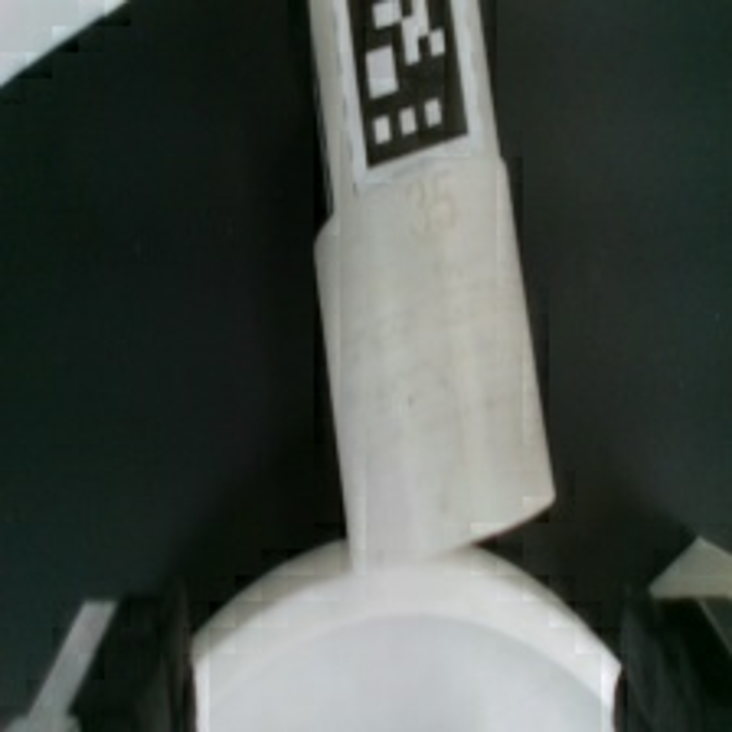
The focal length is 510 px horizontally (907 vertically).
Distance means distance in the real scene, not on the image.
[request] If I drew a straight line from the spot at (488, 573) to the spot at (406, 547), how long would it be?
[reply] 3.7 cm
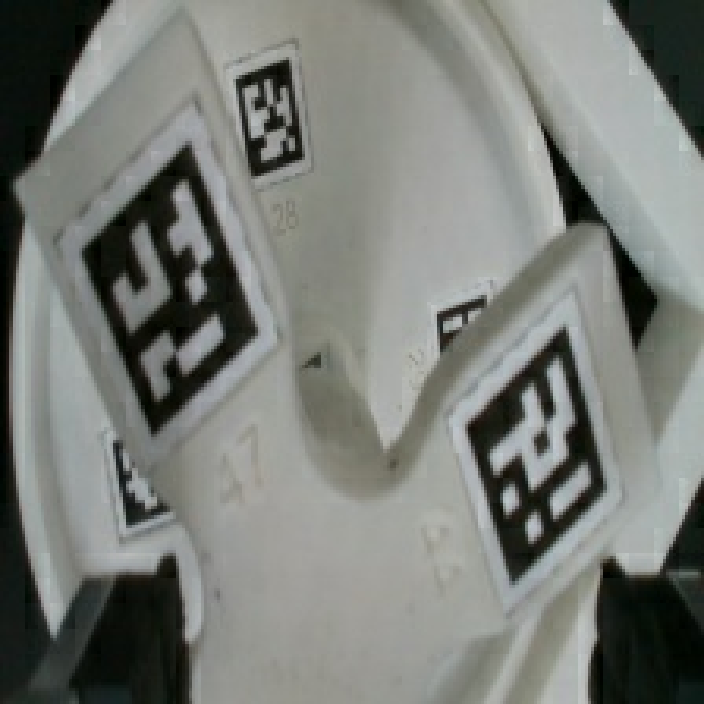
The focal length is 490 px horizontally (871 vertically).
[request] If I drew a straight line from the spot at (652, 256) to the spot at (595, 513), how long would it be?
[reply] 12.4 cm
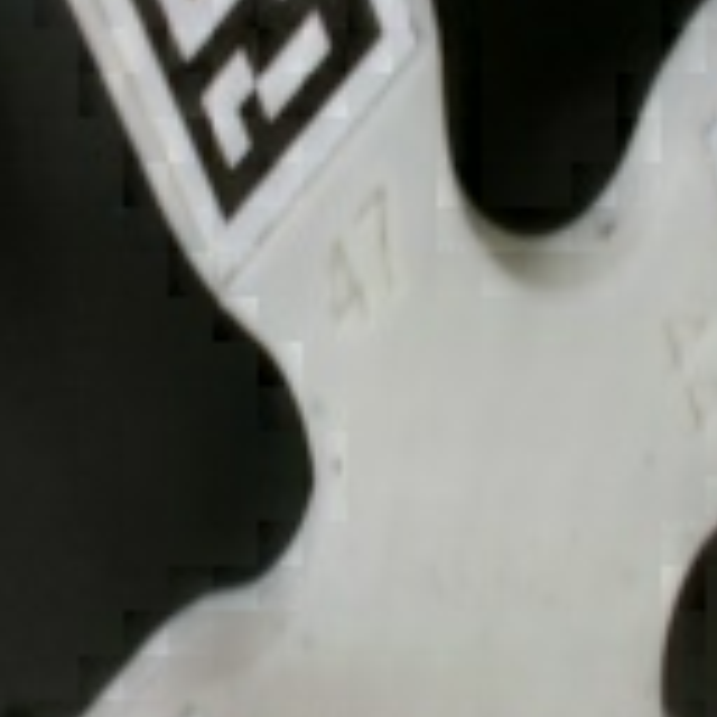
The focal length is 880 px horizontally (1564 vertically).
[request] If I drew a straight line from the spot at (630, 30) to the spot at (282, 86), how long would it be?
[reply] 6.3 cm
